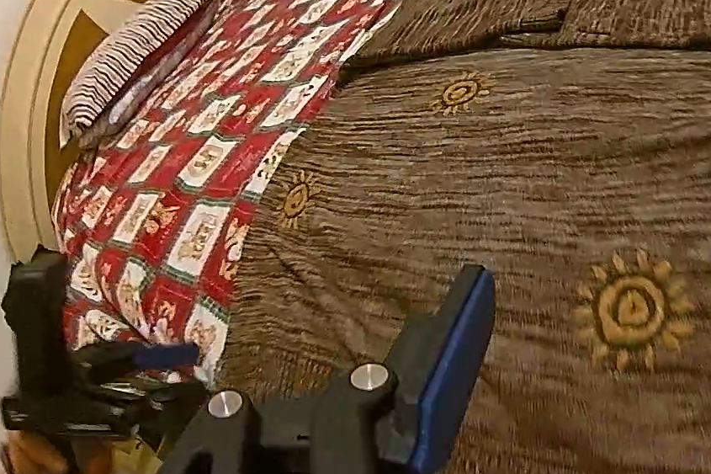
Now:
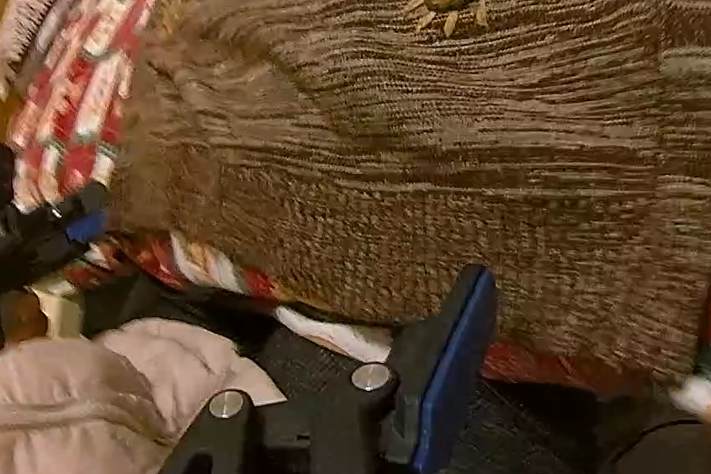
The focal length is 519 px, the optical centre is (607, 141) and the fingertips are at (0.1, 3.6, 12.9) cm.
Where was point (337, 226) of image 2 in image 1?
out of view
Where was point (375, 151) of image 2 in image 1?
[556, 447]
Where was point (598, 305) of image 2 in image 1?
out of view
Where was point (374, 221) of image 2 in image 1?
out of view
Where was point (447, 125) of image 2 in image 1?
[625, 448]
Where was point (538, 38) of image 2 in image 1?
[693, 388]
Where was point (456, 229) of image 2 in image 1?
out of view
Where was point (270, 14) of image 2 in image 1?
[436, 288]
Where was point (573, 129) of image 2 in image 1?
out of view
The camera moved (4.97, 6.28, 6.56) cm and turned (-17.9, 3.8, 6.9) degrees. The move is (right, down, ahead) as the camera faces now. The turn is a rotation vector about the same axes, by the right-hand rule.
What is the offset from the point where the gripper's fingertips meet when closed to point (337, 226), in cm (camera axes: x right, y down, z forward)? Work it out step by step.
In image 1: out of view, so can't triangulate
Depth ≈ 15.5 cm
Right of the camera ≈ -9.0 cm
Down from the camera ≈ 2.9 cm
Offset = (right, down, depth) - fingertips = (-9.0, 2.9, 15.5) - (0.1, 3.6, 12.9) = (-9.1, -0.7, 2.6) cm
Between the fingers? no
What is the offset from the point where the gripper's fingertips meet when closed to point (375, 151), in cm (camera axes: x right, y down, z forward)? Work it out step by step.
In image 1: (556, 447)
Lens distortion: too large to triangulate
Depth ≈ 15.4 cm
Right of the camera ≈ -7.4 cm
Down from the camera ≈ 0.3 cm
Offset = (right, down, depth) - fingertips = (-7.4, 0.3, 15.4) - (0.1, 3.6, 12.9) = (-7.5, -3.3, 2.5) cm
Between the fingers? no
